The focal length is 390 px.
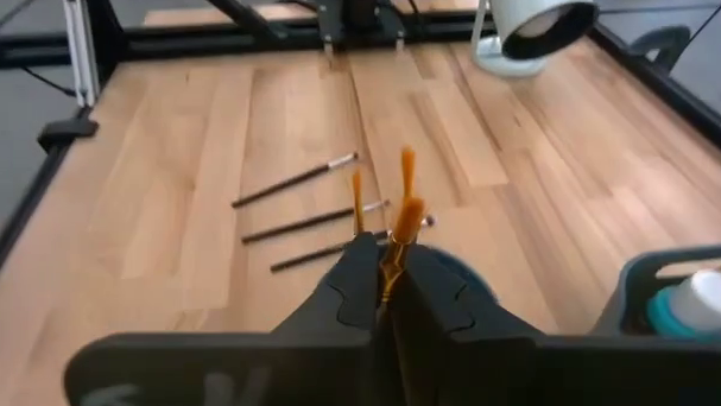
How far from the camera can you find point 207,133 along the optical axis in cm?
44.3

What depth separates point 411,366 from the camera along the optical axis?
80 mm

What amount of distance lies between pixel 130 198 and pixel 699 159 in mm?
602

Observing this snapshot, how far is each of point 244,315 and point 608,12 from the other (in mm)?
3385

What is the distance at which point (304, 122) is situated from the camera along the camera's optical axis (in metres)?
0.458

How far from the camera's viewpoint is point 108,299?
30.1 centimetres

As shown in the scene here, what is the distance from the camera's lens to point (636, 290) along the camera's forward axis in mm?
244

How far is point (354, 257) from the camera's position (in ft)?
0.293

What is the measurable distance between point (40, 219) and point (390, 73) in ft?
1.432

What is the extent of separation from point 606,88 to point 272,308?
51.2 centimetres

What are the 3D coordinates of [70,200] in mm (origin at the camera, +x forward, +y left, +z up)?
(371, 287, 3)

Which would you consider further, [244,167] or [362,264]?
[244,167]

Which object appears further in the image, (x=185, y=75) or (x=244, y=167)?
(x=185, y=75)

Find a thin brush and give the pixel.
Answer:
[411,216]

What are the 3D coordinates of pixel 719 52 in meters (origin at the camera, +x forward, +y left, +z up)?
(2.348, -2.155, 0.903)

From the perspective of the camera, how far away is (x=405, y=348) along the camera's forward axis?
84 millimetres

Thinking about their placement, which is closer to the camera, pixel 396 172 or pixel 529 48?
pixel 396 172

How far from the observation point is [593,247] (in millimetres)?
344
